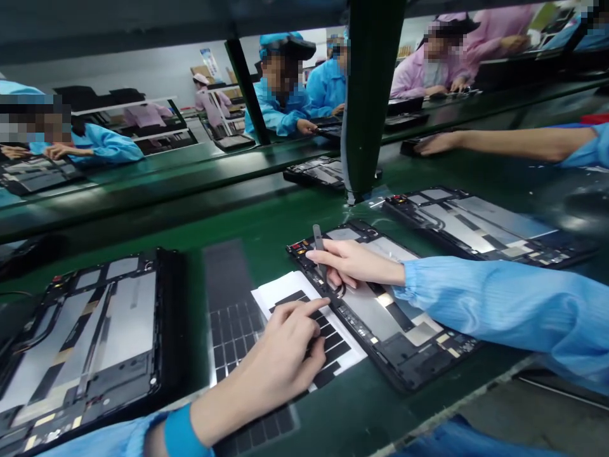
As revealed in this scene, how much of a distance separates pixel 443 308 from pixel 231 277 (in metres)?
0.28

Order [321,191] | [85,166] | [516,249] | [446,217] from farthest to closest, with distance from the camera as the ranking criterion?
[85,166]
[321,191]
[446,217]
[516,249]

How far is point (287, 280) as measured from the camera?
0.29m

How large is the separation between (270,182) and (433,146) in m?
0.49

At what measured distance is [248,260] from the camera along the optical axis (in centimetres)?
34.2

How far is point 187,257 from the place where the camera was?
35.7 centimetres

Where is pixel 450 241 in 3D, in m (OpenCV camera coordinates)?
(0.213, 0.025, 0.293)

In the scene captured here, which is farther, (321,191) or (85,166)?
(85,166)

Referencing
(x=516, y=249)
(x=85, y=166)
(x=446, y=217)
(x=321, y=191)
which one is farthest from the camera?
(x=85, y=166)

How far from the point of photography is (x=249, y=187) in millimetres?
618

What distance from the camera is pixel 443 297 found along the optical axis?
0.587ft

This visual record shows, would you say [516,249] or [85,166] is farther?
[85,166]

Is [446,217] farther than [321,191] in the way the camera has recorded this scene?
No

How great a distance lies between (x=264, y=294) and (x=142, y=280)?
0.565ft

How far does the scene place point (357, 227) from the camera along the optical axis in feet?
1.12

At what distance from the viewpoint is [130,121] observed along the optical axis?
117.43 inches

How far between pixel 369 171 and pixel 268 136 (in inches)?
27.76

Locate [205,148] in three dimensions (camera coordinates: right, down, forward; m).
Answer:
(-1.211, -1.291, 2.386)

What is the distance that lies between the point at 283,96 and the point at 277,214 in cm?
92.4

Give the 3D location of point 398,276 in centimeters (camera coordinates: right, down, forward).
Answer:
(9.8, 6.7, 20.9)

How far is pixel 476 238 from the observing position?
29.6 centimetres

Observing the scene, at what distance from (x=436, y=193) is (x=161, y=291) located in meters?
0.51

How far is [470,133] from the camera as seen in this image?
0.48 meters
